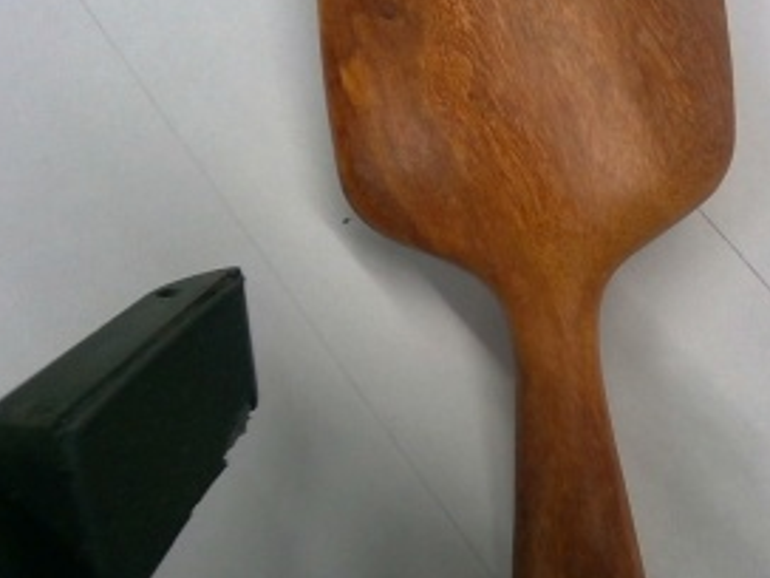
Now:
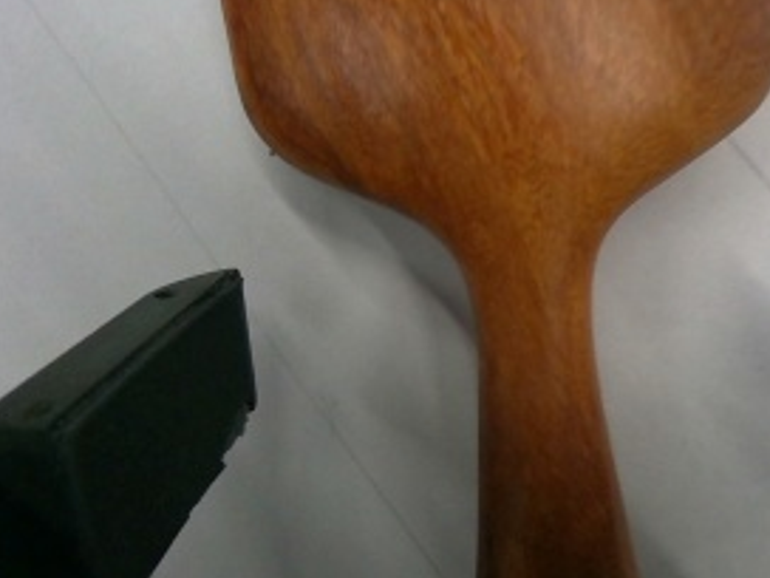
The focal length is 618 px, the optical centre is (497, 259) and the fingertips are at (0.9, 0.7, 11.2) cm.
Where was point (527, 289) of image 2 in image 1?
[552, 321]
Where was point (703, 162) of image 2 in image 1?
[679, 229]
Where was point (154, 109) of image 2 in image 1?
[252, 188]
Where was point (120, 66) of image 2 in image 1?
[226, 155]
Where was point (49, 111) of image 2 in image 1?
[168, 188]
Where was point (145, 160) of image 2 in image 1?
[243, 226]
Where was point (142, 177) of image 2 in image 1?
[241, 239]
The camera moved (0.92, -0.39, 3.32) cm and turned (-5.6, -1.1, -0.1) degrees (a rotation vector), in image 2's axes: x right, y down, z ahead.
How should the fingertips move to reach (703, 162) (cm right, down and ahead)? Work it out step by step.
Same point in image 1: (679, 229)
Lens distortion: small
Without the rotation = (679, 229) rotated by (5.6, 1.1, 0.1) degrees = (694, 168)
Disparity in x = 694 - 703 = -9 px, too small to triangulate
Depth ≈ 11.8 cm
Right of the camera = (x - centre x) · depth / focal length = (703 - 497) · 11.8 / 618 = 3.9 cm
Down from the camera = (y - centre y) · depth / focal length = (162 - 259) · 11.8 / 618 = -1.9 cm
Offset = (right, down, depth) - fingertips = (3.9, -1.9, 11.8) - (0.9, 0.7, 11.2) = (3.0, -2.6, 0.6) cm
Between the fingers? no
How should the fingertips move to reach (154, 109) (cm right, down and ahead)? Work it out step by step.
Same point in image 1: (252, 188)
Lens distortion: small
Without the rotation = (252, 188) rotated by (5.6, 1.1, 0.1) degrees = (262, 126)
Disparity in x = 262 - 154 = 108 px
Pixels from centre = 262 - 497 = -235 px
Depth = (focal length · move right - pixels from centre · move ahead) / disparity = (618 · 0.92 - (-235) · 3.32) / 108 = (568.56 - (-780.2)) / 108 = 1348.76 / 108 = 12.5 cm
Right of the camera = (x - centre x) · depth / focal length = (154 - 497) · 12.5 / 618 = -6.9 cm
Down from the camera = (y - centre y) · depth / focal length = (109 - 259) · 12.5 / 618 = -3.0 cm
Offset = (right, down, depth) - fingertips = (-6.9, -3.0, 12.5) - (0.9, 0.7, 11.2) = (-7.8, -3.7, 1.3) cm
Between the fingers? no
